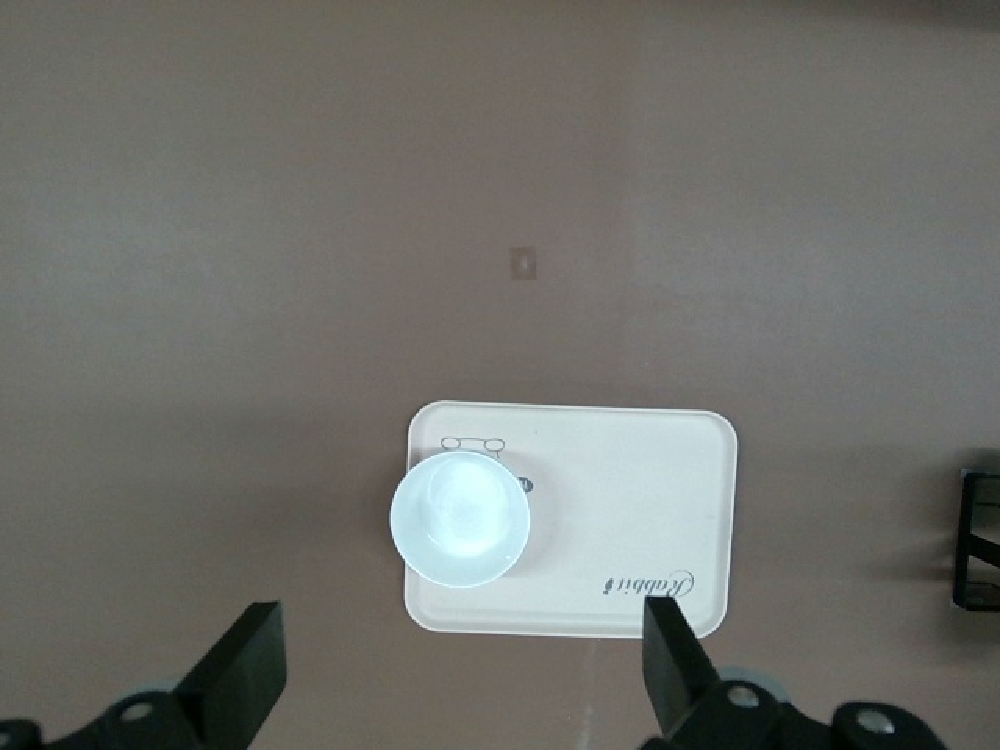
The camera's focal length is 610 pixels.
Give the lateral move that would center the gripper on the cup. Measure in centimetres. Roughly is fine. 3 to the left
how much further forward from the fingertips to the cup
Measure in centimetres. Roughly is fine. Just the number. 38
